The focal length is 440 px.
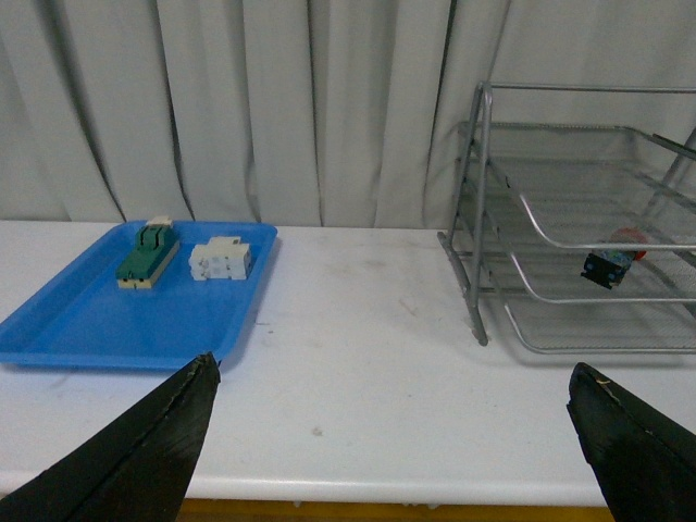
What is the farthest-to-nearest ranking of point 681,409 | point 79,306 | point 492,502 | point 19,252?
point 19,252
point 79,306
point 681,409
point 492,502

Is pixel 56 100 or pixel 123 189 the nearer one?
pixel 56 100

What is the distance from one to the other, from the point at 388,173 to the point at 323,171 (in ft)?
0.34

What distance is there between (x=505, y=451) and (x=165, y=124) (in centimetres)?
62.2

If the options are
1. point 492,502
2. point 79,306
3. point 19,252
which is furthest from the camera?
point 19,252

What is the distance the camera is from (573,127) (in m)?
0.64

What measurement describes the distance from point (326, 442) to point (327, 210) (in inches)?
16.91

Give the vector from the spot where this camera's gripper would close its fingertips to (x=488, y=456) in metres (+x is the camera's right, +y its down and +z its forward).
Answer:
(0.115, 0.144, 0.277)

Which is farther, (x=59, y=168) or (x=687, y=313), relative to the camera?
(x=59, y=168)

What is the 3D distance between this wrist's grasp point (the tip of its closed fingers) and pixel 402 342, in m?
0.41

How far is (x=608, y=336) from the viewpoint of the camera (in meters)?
0.52

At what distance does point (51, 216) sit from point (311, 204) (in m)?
0.46

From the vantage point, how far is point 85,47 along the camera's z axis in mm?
588

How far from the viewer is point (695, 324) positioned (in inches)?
21.43

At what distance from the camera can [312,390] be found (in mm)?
440

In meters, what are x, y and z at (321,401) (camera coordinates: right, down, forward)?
(-0.026, 0.132, 0.428)

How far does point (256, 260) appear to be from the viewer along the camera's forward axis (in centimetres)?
62.4

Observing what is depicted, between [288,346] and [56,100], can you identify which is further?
[56,100]

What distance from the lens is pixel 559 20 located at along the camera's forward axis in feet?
1.86

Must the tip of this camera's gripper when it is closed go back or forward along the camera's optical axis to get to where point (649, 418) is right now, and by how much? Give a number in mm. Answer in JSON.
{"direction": "back", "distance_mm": 23}

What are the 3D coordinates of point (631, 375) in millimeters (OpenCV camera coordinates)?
(307, 117, 466)

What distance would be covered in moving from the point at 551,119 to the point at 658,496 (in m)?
0.67

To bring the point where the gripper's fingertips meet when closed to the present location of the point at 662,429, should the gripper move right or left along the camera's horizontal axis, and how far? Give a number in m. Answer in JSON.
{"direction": "right", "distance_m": 0.047}

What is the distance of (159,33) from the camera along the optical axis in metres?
0.58

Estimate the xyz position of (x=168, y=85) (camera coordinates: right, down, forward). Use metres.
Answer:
(-0.259, -0.263, 0.622)

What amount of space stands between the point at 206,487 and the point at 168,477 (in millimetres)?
319

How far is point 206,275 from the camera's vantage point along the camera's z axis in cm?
60.6
